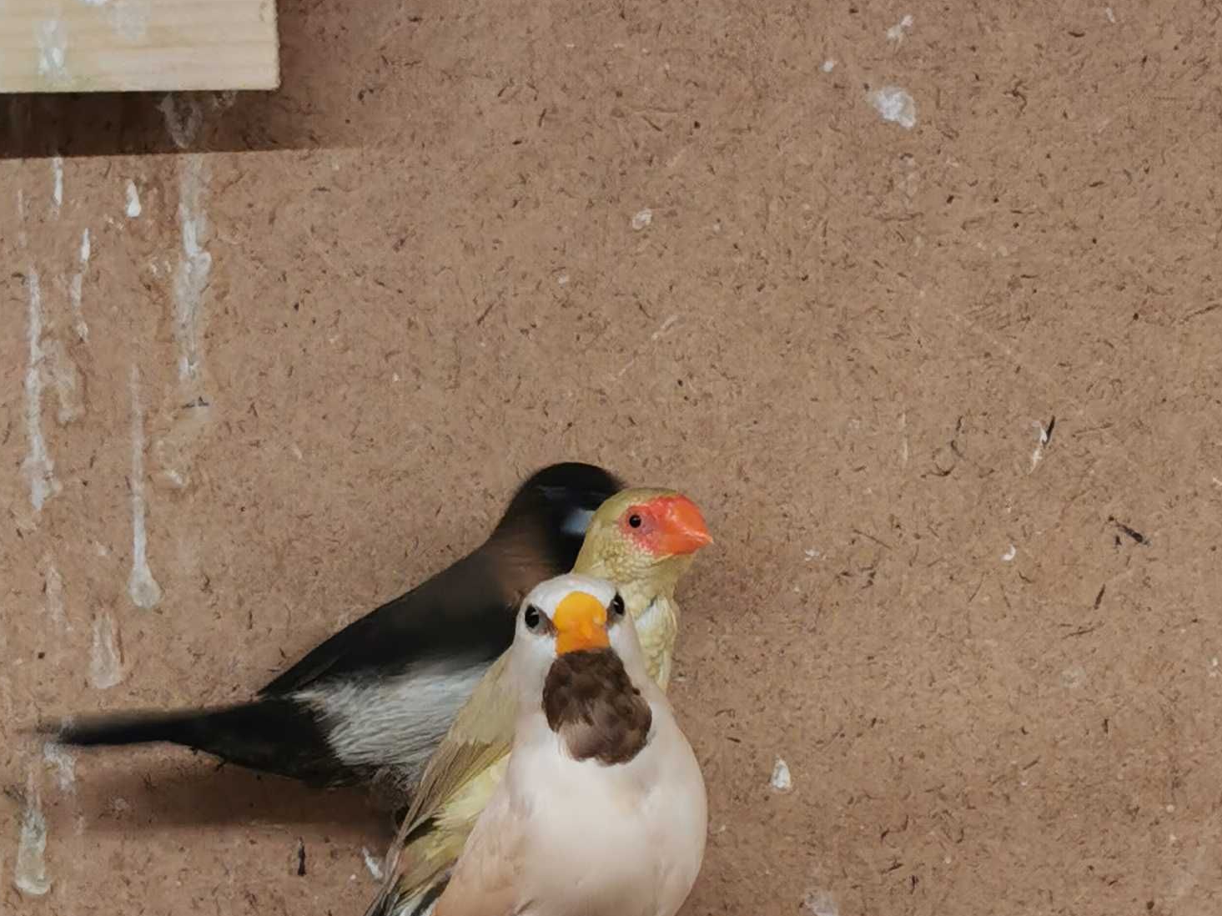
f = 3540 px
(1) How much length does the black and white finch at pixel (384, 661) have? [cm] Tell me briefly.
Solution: close to 13.5cm
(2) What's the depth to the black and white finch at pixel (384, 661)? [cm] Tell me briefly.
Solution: I'd estimate 78.8cm.
